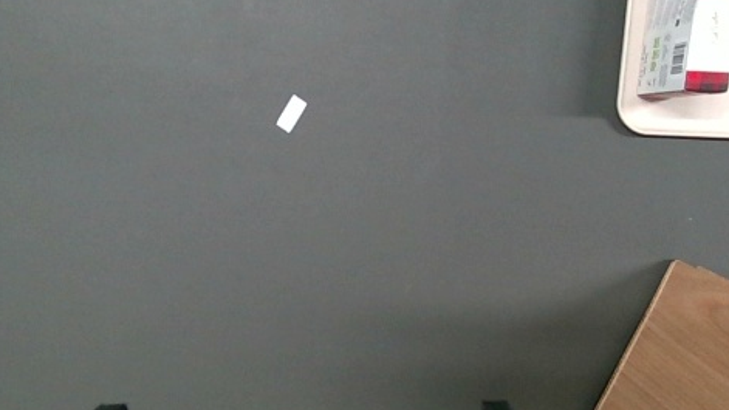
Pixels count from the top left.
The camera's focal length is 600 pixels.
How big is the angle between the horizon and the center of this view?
83 deg
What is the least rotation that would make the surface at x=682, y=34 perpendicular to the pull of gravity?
88 deg
